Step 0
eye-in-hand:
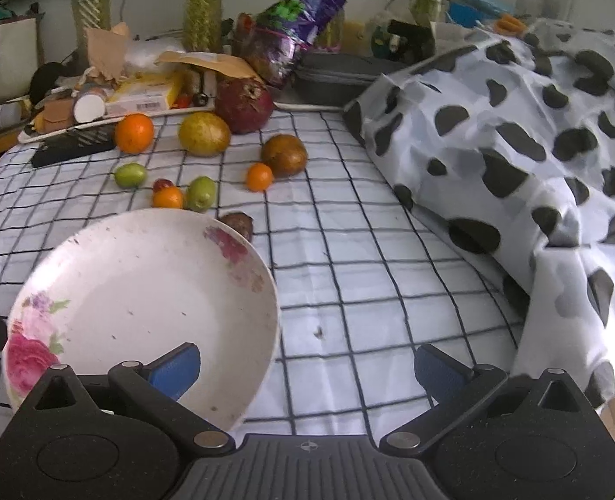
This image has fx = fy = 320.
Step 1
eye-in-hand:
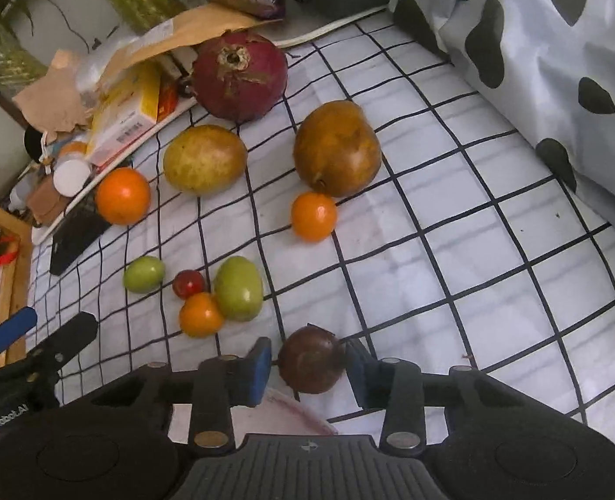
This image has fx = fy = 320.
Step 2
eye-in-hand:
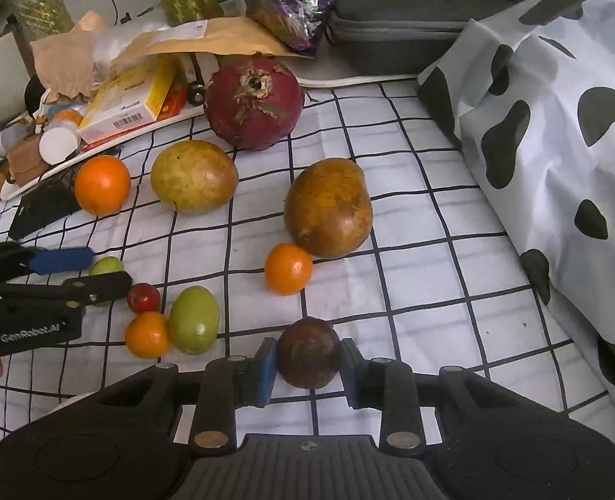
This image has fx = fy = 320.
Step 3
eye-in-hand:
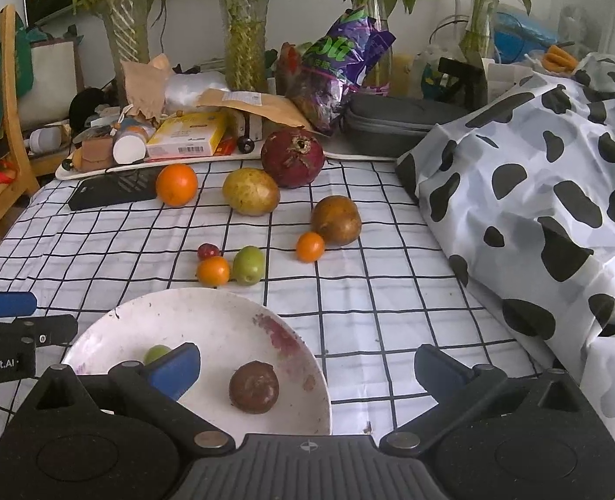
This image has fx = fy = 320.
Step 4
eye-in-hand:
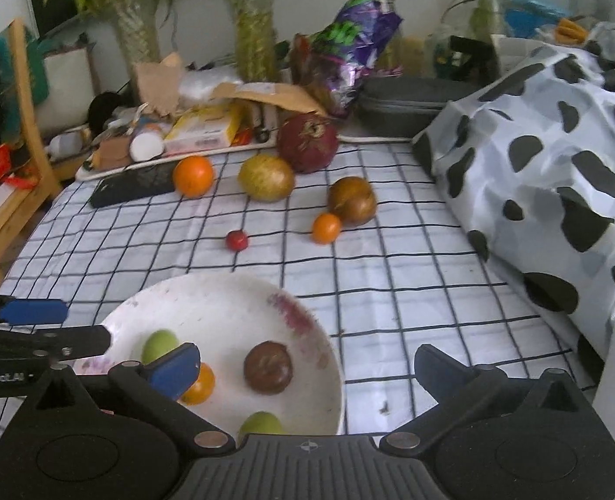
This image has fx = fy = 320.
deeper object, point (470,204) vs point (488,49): Point (488,49)
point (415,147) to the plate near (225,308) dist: 31.5 centimeters
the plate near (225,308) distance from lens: 24.8 centimeters
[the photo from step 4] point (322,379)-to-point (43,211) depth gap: 54.7 centimeters
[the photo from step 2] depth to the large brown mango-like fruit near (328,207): 17.0 centimeters
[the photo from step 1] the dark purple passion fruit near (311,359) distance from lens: 14.4 centimeters
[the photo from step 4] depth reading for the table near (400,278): 27.1 centimeters
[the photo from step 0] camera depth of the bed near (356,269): 26.0 centimeters
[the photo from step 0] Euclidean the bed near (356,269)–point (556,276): 16.0 centimeters
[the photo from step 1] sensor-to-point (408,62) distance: 21.4 centimeters
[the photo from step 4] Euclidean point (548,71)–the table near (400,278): 33.5 centimeters
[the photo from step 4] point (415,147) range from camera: 40.2 centimeters
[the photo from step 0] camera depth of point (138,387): 7.1 centimeters
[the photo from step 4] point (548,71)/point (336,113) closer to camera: Point (548,71)
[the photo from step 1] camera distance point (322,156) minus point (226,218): -6.0 centimeters
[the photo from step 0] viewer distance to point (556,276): 19.0 centimeters
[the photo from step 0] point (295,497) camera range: 4.0 centimeters
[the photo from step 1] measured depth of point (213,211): 23.7 centimeters
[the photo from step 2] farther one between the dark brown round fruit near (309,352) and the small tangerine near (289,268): The small tangerine
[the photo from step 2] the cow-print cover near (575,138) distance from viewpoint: 14.9 centimeters
